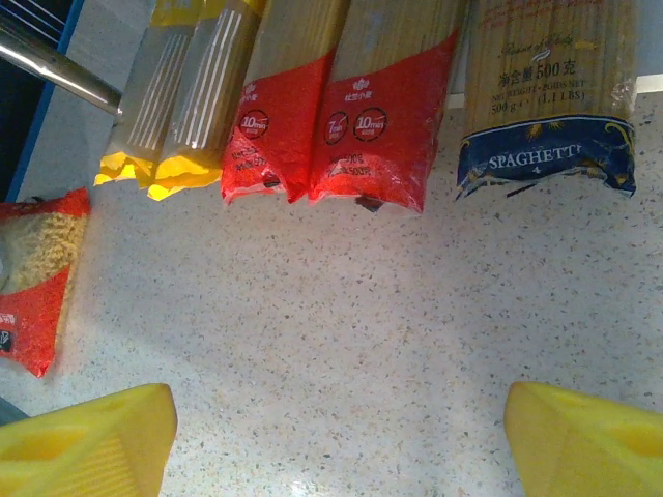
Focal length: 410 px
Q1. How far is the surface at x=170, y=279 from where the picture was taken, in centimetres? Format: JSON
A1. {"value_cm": 41.8}

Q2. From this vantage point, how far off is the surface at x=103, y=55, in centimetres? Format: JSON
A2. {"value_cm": 60.3}

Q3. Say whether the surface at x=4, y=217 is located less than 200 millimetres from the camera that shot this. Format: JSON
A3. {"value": false}

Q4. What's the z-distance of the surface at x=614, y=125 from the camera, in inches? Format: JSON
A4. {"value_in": 6.9}

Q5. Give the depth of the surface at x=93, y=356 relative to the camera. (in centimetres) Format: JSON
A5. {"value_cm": 45.1}

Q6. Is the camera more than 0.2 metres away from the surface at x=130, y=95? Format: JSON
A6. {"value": true}

